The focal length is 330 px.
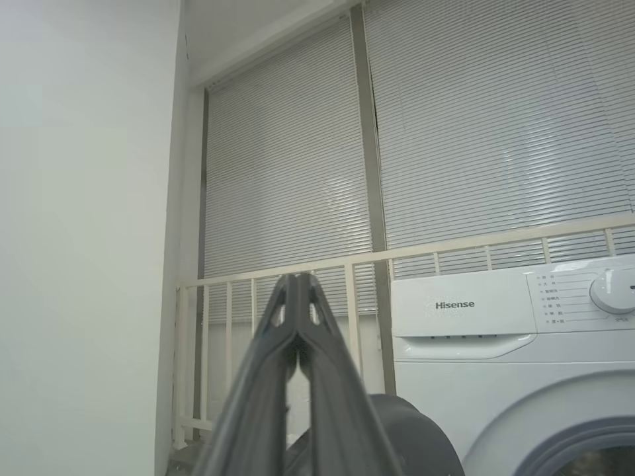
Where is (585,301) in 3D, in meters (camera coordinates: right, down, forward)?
(0.349, 0.082, 0.432)

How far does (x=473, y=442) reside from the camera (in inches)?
17.90

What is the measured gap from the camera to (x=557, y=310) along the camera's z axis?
1.457ft

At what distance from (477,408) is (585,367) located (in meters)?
0.144

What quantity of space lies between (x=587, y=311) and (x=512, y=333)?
94 mm

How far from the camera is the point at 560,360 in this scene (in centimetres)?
42.7

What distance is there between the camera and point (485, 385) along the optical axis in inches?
18.15

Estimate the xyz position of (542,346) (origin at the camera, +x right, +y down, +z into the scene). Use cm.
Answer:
(29.8, 14.4, 44.1)

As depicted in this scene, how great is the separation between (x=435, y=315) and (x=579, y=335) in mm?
176

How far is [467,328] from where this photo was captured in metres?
0.485

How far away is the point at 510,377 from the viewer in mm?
449

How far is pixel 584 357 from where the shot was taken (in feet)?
1.364

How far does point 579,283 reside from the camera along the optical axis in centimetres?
44.1

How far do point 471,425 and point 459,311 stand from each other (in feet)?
0.507

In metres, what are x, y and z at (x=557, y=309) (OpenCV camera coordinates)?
(0.320, 0.095, 0.444)

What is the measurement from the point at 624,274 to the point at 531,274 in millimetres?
104

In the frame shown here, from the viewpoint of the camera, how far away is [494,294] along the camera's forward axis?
48.2 centimetres

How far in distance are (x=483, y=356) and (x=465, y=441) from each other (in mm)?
119
